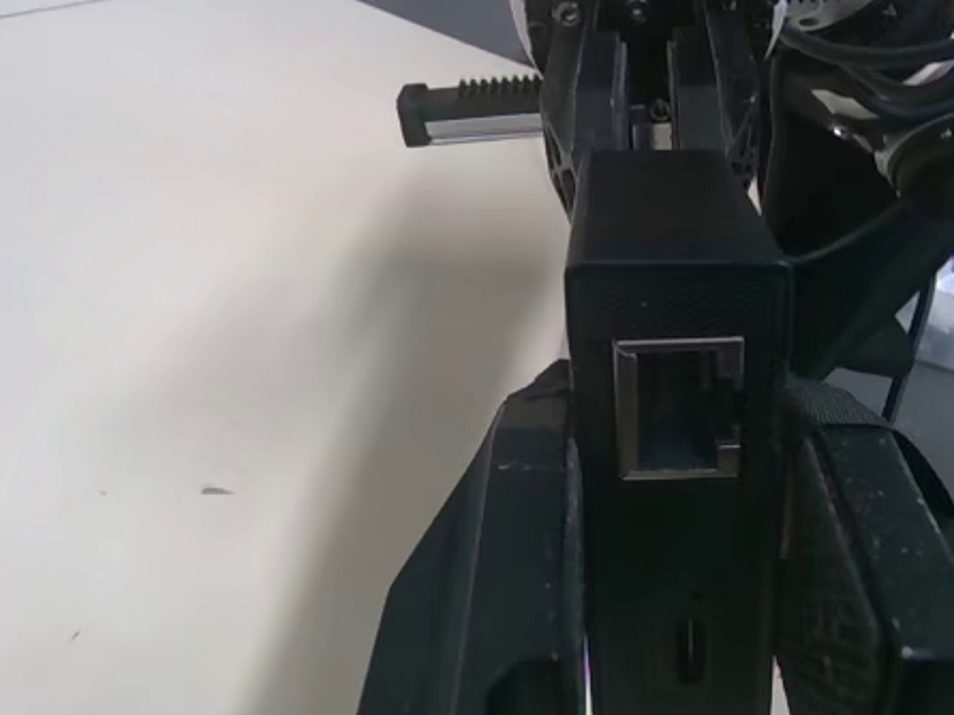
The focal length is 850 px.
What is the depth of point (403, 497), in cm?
21.1
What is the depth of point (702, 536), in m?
0.082
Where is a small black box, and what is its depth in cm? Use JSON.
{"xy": [676, 448], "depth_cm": 7.9}
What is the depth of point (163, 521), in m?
0.180
